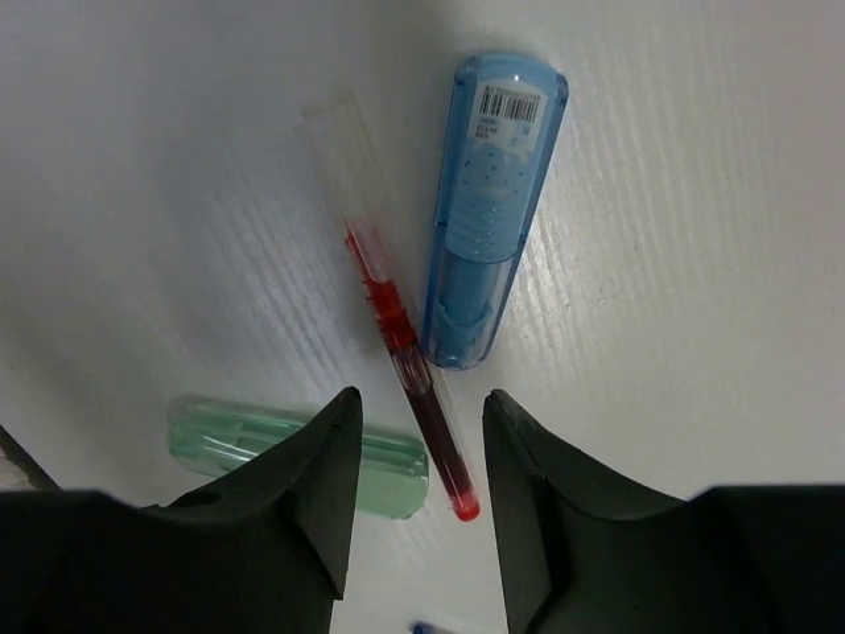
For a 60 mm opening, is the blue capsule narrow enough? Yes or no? Yes
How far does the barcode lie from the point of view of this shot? ~119 mm
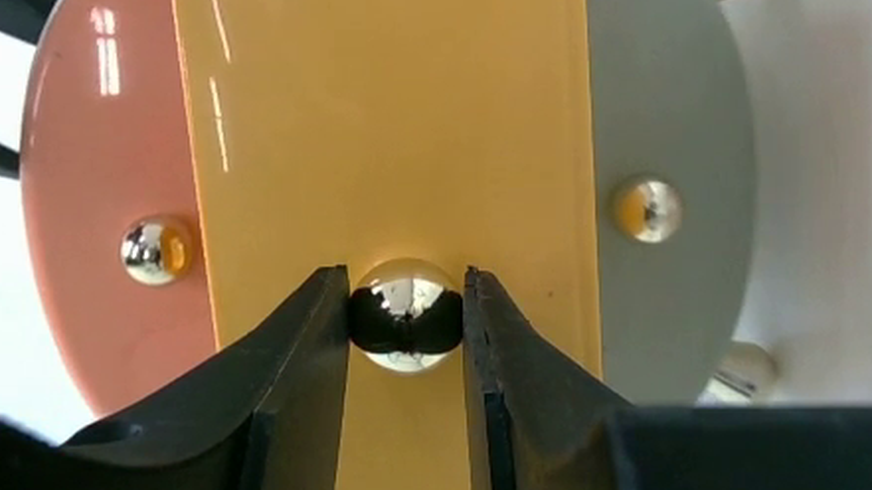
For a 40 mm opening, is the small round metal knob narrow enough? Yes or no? Yes
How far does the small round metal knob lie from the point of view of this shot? ~139 mm
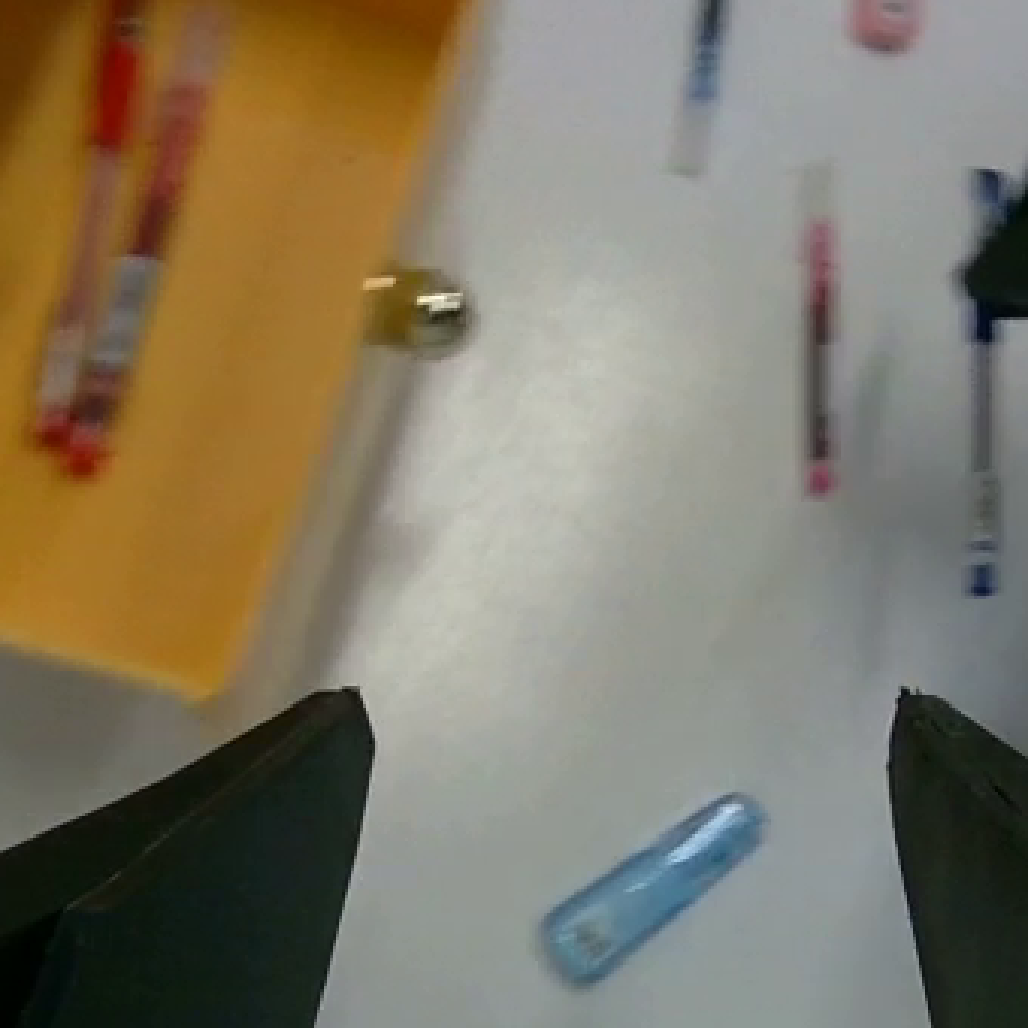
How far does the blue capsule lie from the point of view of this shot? ~398 mm
